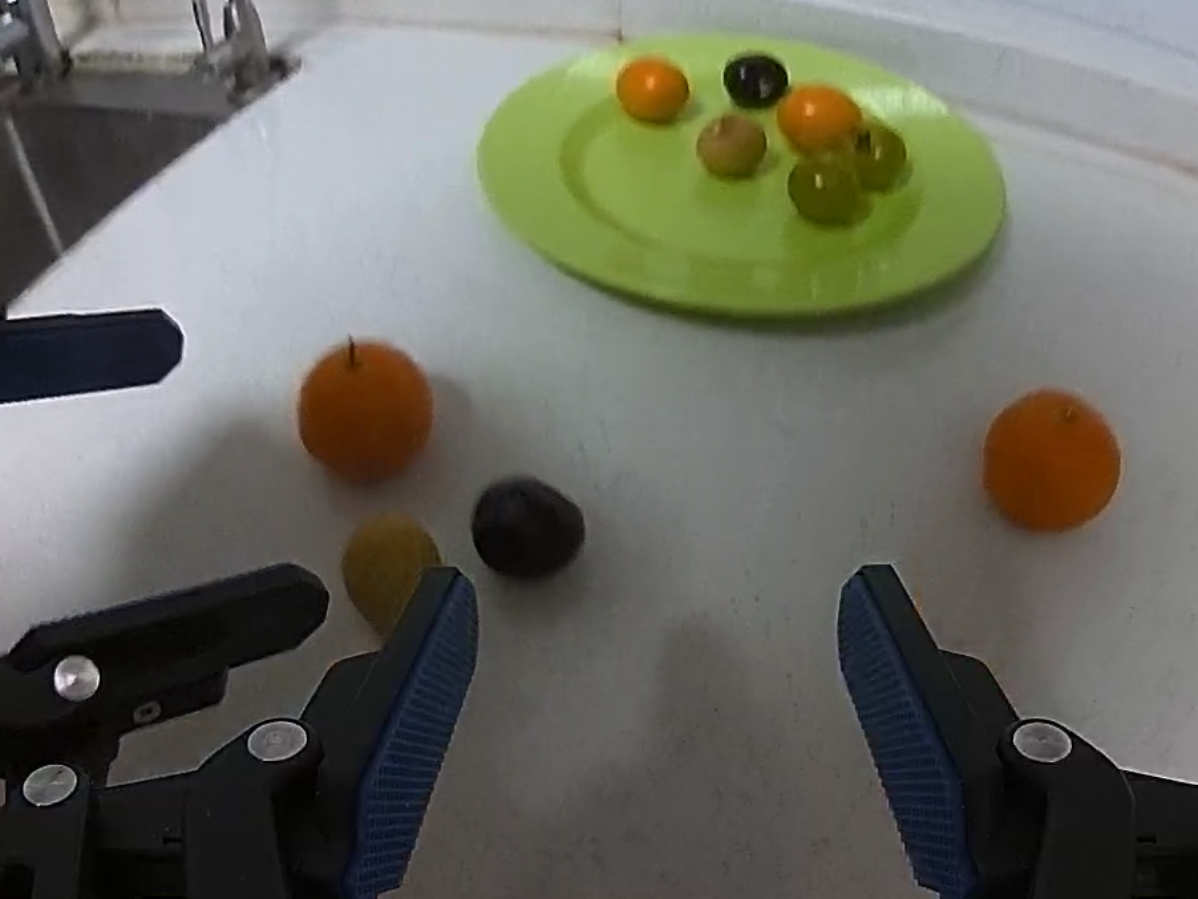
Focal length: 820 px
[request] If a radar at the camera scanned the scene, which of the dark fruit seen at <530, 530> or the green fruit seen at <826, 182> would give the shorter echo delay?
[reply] The dark fruit
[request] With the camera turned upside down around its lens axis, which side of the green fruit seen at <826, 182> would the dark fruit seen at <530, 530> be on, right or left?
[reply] Right
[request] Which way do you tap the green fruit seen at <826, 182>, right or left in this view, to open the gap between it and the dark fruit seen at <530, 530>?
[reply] Right
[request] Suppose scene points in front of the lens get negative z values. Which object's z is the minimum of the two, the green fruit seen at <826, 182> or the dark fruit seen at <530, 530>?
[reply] The green fruit
